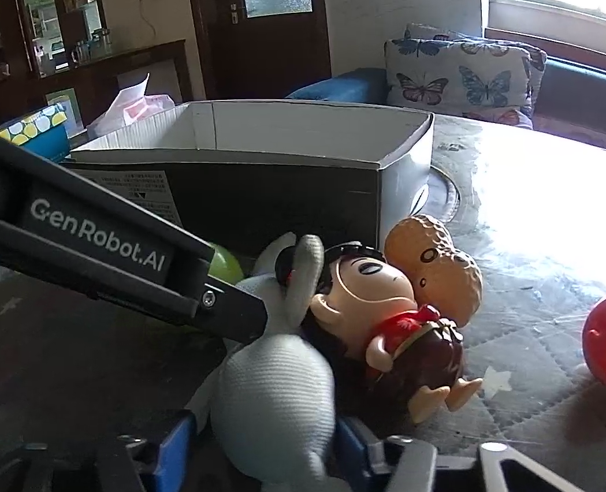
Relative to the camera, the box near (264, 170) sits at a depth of 10.0 inches.
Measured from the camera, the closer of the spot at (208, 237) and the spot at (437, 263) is the spot at (437, 263).
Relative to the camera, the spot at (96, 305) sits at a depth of 10.5 inches.
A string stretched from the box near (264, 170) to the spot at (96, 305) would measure 5.7 inches.
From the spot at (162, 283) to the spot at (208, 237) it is 8.2 inches.
